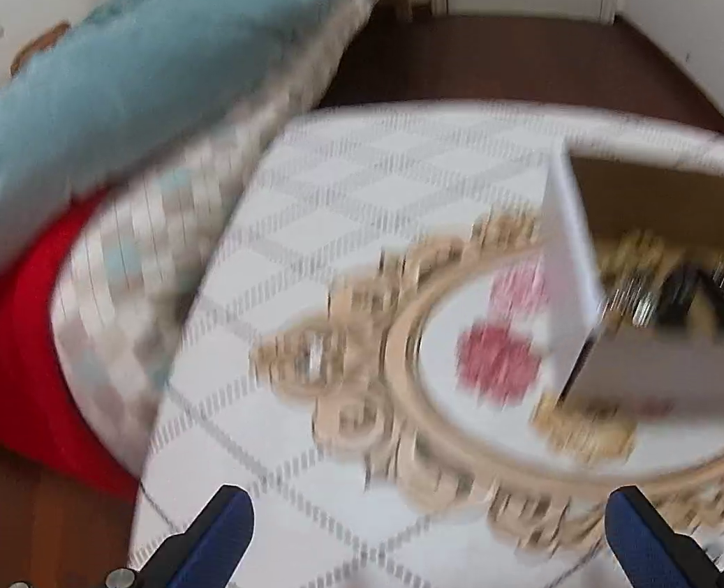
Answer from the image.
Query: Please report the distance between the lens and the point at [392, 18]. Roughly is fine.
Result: 72 inches
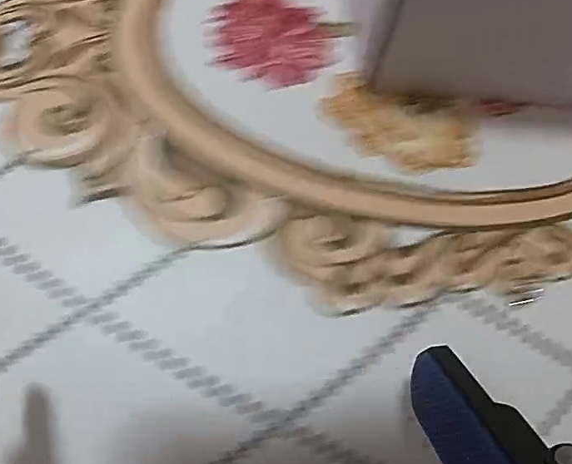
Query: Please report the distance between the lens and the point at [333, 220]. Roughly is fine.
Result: 6 inches
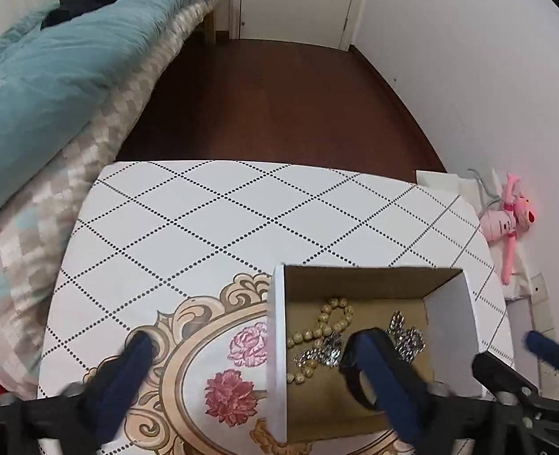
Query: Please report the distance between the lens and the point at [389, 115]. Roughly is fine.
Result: 52 inches
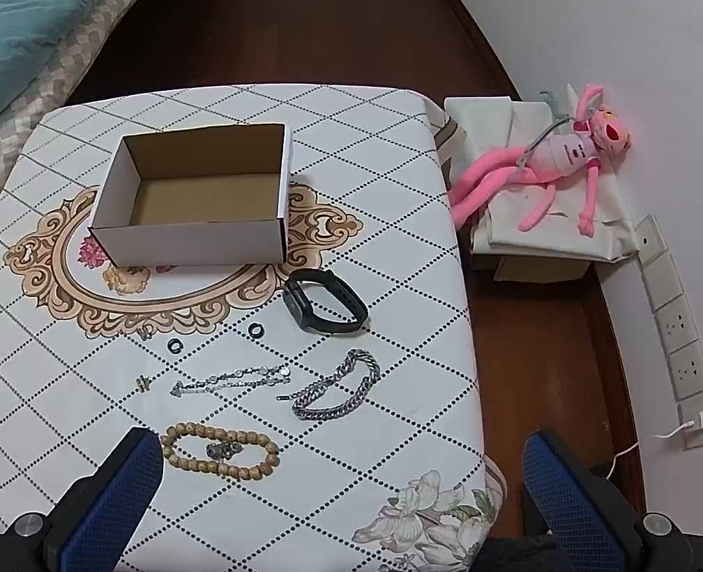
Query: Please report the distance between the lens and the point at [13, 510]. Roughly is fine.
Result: 10 inches
